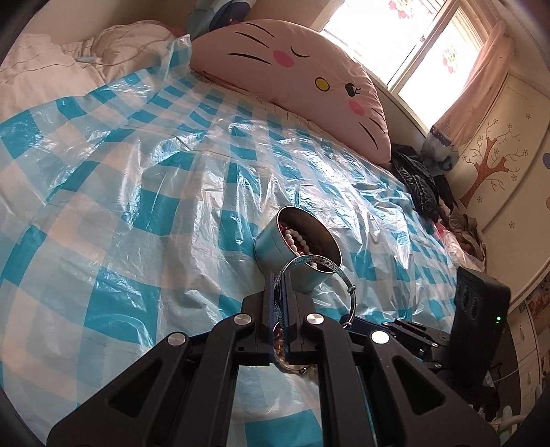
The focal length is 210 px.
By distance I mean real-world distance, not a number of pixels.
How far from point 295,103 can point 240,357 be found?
919 mm

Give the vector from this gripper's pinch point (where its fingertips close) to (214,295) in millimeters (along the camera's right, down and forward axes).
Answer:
(-50, 26, 39)

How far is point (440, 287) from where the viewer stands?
445 millimetres

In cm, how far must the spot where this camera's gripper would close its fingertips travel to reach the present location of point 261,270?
10.2

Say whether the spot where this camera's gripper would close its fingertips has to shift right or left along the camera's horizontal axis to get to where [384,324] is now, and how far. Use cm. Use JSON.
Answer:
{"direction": "right", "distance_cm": 11.3}

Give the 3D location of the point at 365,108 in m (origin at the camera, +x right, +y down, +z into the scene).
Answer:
(0.437, -0.547, 0.824)

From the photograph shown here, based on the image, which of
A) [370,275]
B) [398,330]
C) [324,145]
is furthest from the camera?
[324,145]

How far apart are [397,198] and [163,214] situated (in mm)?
791

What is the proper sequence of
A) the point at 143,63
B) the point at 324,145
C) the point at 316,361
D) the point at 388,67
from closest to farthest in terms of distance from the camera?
the point at 316,361
the point at 143,63
the point at 324,145
the point at 388,67

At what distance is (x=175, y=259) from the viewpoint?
17.4 centimetres

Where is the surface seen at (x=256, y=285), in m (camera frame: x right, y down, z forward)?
(-0.017, 0.062, 0.210)

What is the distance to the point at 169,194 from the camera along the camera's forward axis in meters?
0.225

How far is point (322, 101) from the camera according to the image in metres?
0.778

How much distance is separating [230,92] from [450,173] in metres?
1.765

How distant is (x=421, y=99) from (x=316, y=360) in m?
1.750

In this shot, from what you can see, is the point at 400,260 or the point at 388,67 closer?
the point at 400,260

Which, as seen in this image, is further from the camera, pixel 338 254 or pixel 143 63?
pixel 143 63

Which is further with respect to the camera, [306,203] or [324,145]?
[324,145]

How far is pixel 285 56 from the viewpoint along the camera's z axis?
0.659 m

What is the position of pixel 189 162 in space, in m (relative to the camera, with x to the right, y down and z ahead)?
(-0.119, -0.087, 0.277)

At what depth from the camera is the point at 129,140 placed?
0.224 metres

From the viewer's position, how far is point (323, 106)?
788 mm

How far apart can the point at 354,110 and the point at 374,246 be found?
2.393ft

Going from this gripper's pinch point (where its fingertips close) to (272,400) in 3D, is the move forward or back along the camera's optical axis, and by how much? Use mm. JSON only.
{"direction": "back", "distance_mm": 22}

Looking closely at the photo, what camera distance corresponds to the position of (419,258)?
1.630ft

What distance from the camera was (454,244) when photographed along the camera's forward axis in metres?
0.743

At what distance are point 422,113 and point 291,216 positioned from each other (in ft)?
5.301
